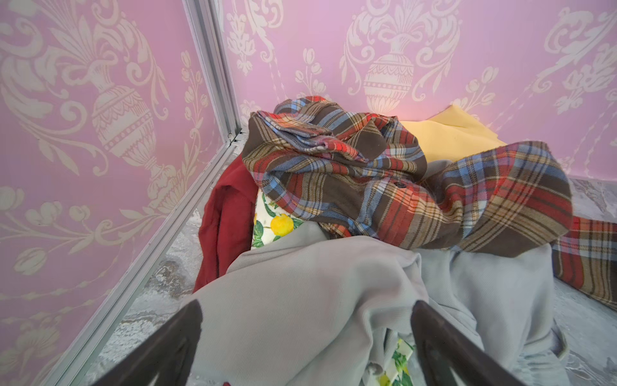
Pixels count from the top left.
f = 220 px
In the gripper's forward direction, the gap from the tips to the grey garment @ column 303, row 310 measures 5 centimeters.
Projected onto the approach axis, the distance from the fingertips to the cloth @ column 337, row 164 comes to 15 centimeters.
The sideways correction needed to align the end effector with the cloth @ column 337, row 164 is 4 centimeters right.
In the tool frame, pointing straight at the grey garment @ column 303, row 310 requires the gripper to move down.
